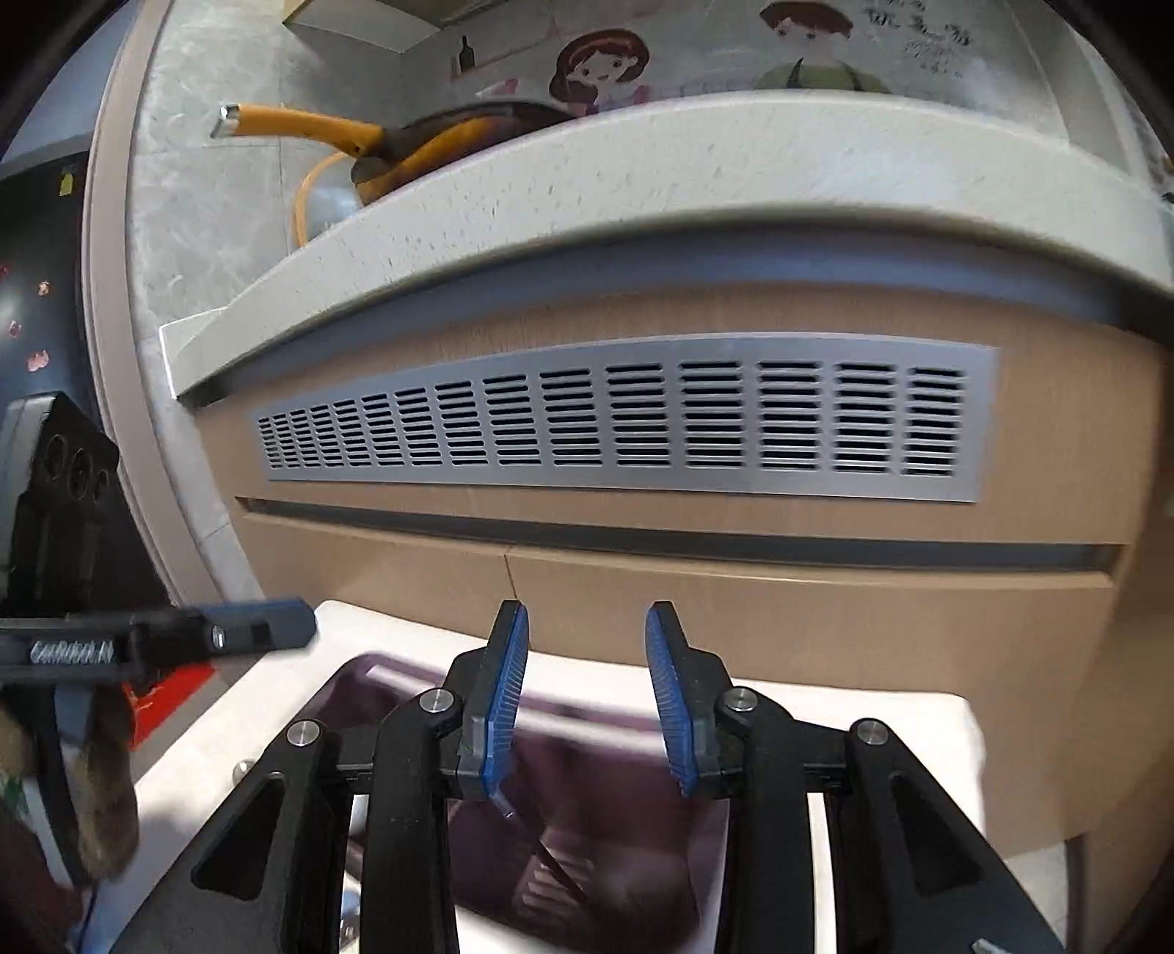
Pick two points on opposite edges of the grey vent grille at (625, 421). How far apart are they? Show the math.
Physical size ≈ 8.0 cm
Endpoints: (623, 490), (628, 339)
Size in the image = √((628 − 623)² + (490 − 339)²) = 151 px
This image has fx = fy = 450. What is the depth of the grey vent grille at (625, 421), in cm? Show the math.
Distance = focal length × physical size ÷ size in the image = 450 × 8.0 ÷ 151 = 23.8 cm
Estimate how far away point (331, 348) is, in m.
0.289
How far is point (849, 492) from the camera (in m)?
0.196
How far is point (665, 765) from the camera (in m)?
0.134
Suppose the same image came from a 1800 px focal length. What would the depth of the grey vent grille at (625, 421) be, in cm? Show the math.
Distance = focal length × physical size ÷ size in the image = 1800 × 8.0 ÷ 151 = 95.4 cm
